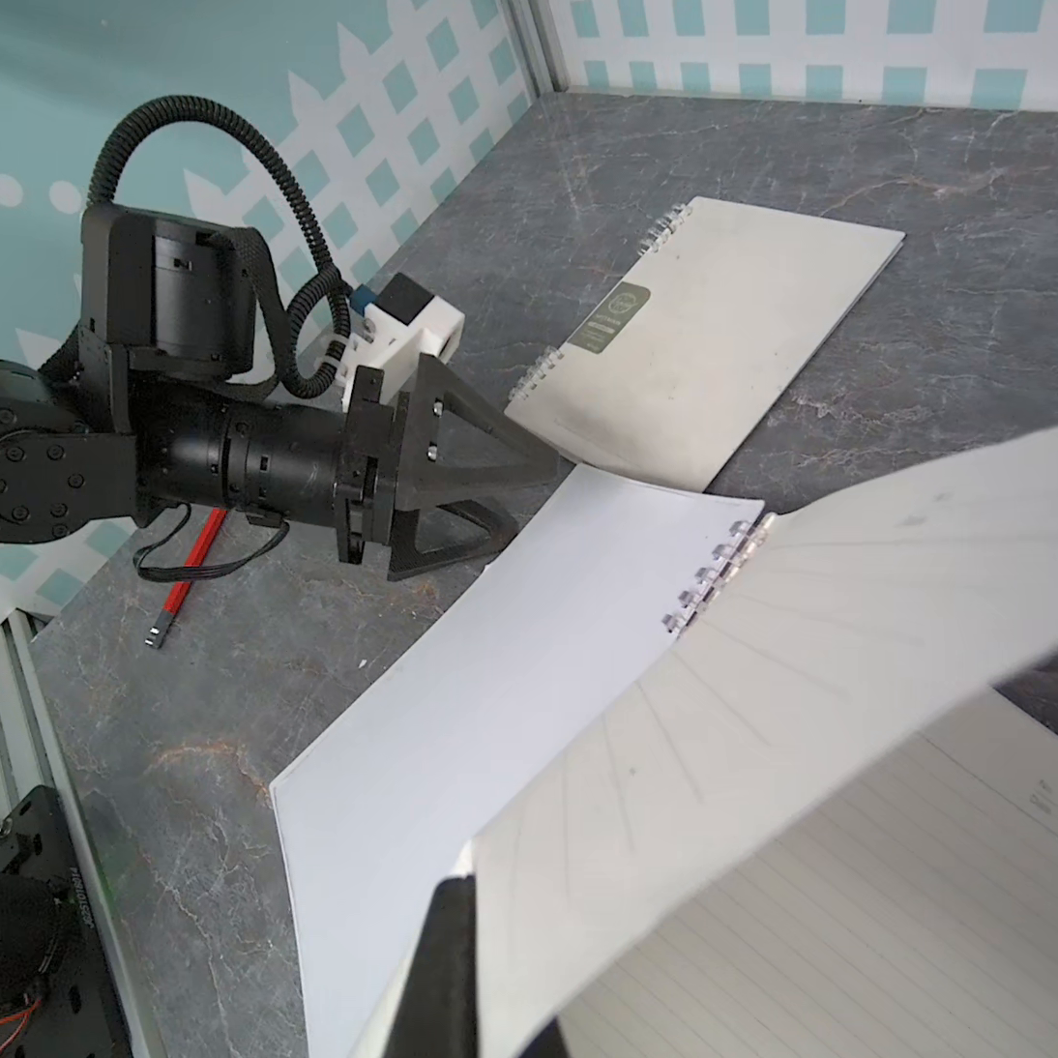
**Question:** Which way along the image's horizontal axis does the lined page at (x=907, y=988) need to go to meet the smaller notebook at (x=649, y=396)? Reply with left or right.
**Answer:** left

**Question:** The lined page is fixed. To meet it, should the dark label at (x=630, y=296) go farther from the camera or closer to the camera? Reply with one of those two words.
**Answer:** closer

**Question:** To move the smaller notebook at (x=649, y=396) onto the spot where the dark label at (x=630, y=296) is, which way and how far in camera left/right, up/down and forward/back? Use cm.
**Answer:** 0.0 centimeters left, 8.0 centimeters up and 5.2 centimeters forward

**Question:** Which vertical direction in the frame gets the lined page over to the smaller notebook?
**Answer:** up

